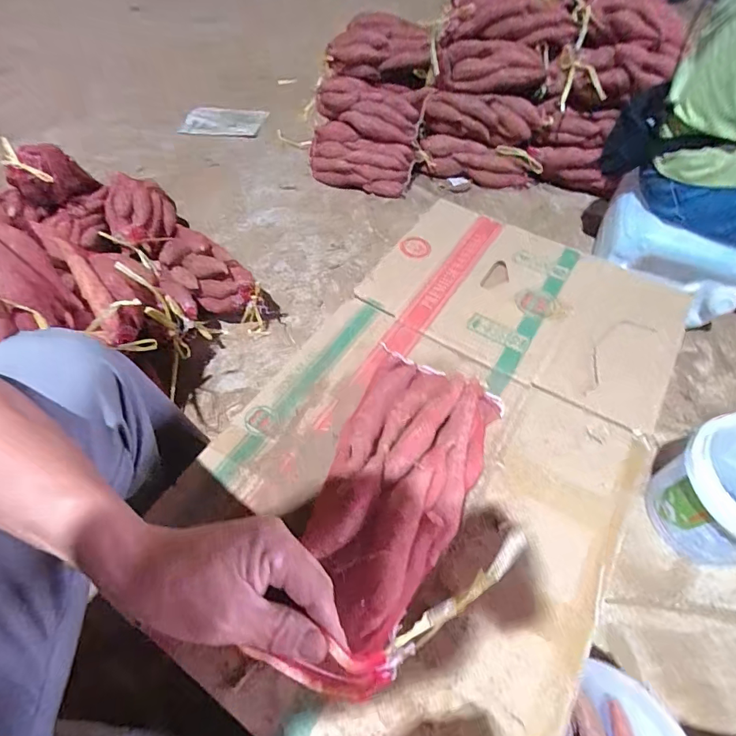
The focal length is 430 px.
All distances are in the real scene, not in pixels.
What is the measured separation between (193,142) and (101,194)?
529mm

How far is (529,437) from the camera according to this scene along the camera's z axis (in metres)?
0.525

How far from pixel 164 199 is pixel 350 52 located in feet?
2.434

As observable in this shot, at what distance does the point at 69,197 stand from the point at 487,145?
1.197 metres

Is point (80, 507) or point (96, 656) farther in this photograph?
point (96, 656)

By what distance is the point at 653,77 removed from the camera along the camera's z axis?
1.061m

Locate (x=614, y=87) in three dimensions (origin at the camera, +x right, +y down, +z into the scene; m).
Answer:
(0.678, -0.771, 1.189)

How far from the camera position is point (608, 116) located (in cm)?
121.8

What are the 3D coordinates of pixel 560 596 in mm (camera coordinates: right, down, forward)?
(190, 225, 426)

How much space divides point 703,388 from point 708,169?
0.450 metres

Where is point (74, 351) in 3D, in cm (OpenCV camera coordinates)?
(-25.4, -1.4, 37.3)

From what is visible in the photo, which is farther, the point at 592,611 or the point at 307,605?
the point at 592,611

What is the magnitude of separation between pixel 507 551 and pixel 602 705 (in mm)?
439

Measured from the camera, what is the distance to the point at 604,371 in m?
0.577

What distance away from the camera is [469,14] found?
1198 mm

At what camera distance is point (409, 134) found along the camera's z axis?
1.338 metres

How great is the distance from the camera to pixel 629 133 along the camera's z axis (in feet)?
3.233

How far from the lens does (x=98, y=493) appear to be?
0.269 m

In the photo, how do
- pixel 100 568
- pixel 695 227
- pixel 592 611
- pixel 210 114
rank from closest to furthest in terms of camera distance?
1. pixel 100 568
2. pixel 592 611
3. pixel 695 227
4. pixel 210 114

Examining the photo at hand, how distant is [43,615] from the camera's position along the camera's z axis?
14.42 inches

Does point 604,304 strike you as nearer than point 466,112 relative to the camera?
Yes

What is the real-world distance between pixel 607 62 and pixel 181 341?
1297 millimetres

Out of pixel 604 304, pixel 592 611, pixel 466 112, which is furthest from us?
pixel 466 112
